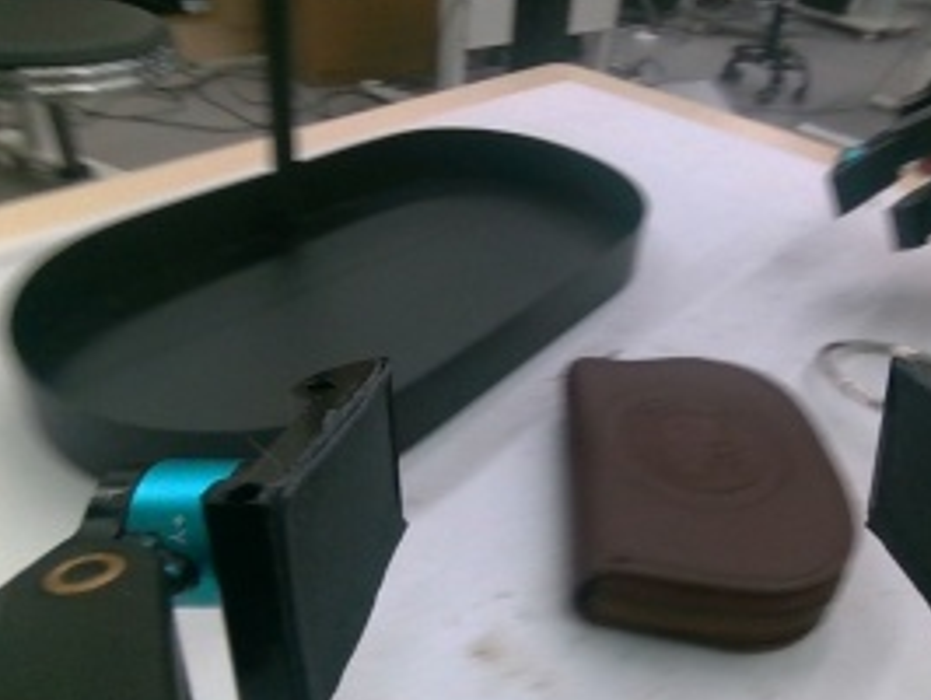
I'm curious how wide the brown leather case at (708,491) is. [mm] 82
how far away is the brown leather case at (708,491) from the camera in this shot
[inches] 9.0
